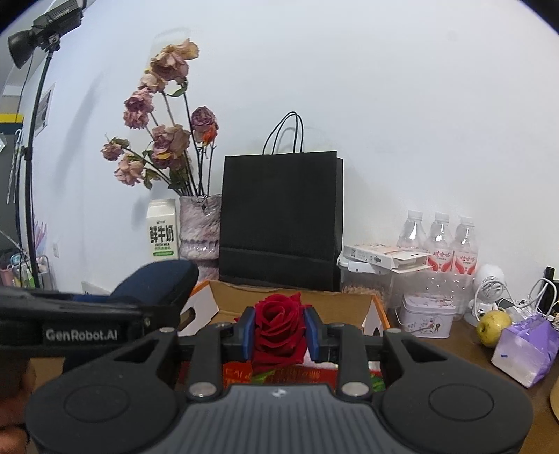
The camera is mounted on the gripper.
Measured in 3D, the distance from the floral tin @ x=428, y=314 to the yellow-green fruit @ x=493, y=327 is 13.1 centimetres.
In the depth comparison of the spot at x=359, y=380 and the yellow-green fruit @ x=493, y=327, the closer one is the spot at x=359, y=380.
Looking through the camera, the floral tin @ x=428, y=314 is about 40.3 centimetres away.
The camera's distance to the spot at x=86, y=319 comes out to 7.9 centimetres.
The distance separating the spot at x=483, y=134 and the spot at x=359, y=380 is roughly 62.9 centimetres.
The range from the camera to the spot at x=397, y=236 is 52.9 centimetres.
